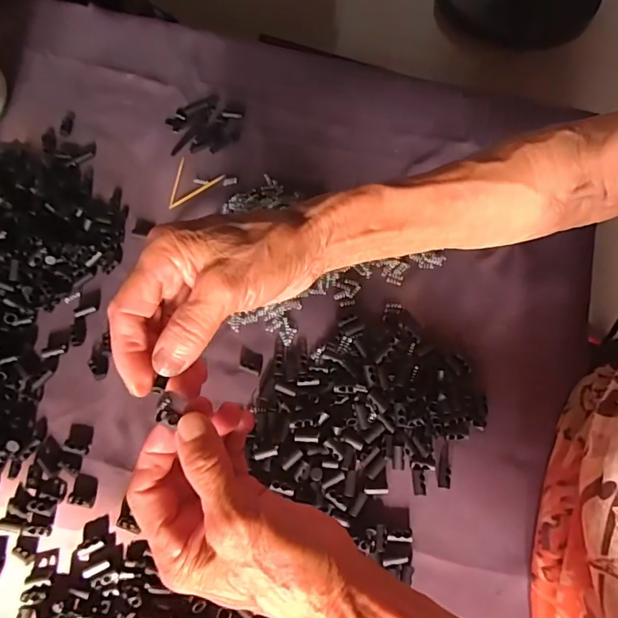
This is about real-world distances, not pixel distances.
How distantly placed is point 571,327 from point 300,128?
0.320m

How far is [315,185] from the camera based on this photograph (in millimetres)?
466

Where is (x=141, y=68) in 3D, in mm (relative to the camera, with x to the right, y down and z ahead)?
(-183, -263, 523)

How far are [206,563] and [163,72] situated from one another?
0.495 meters

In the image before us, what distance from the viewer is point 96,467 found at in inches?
14.34

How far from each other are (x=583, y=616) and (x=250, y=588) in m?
0.225

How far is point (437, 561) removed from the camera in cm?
33.9

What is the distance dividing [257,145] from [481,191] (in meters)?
0.256

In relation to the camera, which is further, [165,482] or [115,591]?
[115,591]

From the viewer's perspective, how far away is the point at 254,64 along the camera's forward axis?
20.45 inches

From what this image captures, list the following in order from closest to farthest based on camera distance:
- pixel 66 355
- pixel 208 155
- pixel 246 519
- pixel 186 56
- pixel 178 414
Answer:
pixel 246 519
pixel 178 414
pixel 66 355
pixel 208 155
pixel 186 56

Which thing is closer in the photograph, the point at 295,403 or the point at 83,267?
the point at 295,403

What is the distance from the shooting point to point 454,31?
1243 millimetres

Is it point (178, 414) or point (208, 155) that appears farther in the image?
point (208, 155)

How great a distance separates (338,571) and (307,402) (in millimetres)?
166

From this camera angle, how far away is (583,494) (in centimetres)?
30.1

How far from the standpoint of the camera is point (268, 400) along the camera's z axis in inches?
14.92

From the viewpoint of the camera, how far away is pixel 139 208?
453 mm

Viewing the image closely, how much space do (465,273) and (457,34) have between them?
109.5cm

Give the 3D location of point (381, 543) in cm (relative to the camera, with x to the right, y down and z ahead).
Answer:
(5.1, 16.4, 33.6)

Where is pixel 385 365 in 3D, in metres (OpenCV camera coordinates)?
(0.061, 0.045, 0.382)

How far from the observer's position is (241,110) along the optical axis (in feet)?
1.624

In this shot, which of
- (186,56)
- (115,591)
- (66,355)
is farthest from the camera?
(186,56)
